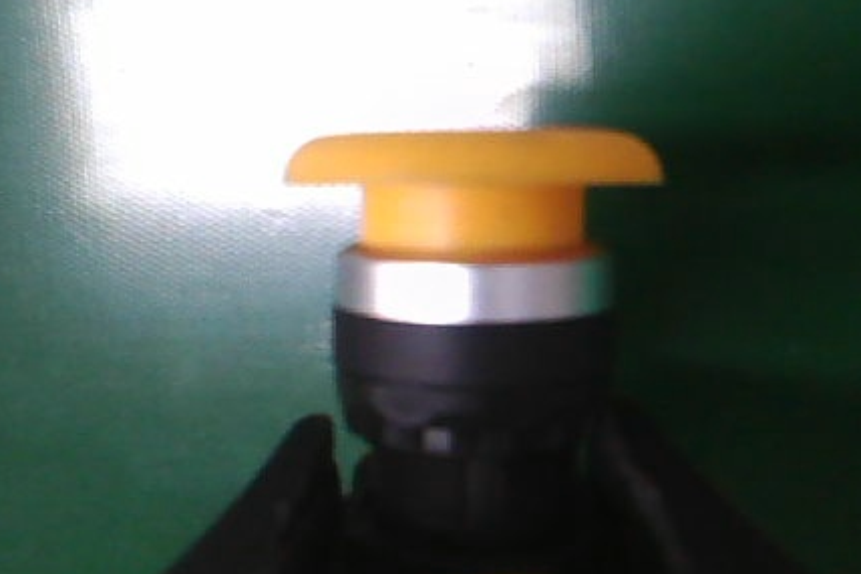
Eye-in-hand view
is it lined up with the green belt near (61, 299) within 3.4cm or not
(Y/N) N
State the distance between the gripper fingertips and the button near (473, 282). 3.7cm
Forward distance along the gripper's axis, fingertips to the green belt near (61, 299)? 5.2cm
